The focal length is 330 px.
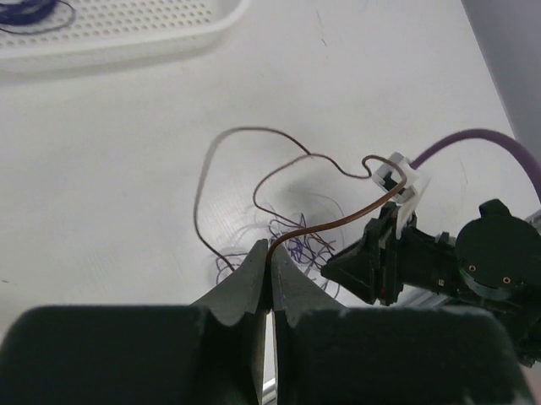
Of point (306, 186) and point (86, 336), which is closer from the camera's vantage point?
point (86, 336)

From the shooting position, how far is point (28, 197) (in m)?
0.392

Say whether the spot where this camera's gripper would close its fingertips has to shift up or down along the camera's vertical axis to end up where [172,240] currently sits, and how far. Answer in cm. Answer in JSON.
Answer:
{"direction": "down", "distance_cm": 2.6}

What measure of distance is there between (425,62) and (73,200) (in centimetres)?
57.6

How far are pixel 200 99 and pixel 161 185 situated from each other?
5.09 inches

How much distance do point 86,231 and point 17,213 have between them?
3.07 inches

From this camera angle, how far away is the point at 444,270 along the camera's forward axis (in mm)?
314

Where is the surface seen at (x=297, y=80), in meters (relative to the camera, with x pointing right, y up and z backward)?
(0.038, 0.189, -0.492)

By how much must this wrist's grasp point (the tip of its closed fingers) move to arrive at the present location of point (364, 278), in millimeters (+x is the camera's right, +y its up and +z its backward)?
(106, -63, -225)

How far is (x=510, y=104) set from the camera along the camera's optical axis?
630 millimetres

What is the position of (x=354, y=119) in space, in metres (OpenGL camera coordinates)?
(0.127, 0.137, -0.514)

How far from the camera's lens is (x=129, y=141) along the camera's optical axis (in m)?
0.426

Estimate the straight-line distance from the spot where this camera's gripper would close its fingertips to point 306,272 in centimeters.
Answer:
34.2

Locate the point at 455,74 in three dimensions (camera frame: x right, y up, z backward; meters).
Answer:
(0.318, 0.232, -0.571)

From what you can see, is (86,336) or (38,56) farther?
(38,56)

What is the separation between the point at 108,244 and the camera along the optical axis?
0.413 meters

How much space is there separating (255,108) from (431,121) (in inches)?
11.84

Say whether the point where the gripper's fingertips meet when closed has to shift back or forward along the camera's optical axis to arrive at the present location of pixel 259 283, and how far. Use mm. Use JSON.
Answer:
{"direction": "back", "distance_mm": 56}

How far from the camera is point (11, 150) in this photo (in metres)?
0.390

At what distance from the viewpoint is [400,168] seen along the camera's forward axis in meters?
0.308

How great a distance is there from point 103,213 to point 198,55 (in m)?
0.248

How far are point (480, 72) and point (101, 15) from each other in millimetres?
615

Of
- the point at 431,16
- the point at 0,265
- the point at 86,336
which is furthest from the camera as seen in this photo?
the point at 431,16

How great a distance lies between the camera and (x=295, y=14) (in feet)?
1.631

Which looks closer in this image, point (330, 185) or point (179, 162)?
point (179, 162)

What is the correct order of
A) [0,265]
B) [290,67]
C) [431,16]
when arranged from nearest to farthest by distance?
[0,265] → [290,67] → [431,16]

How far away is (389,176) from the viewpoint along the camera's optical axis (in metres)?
0.313
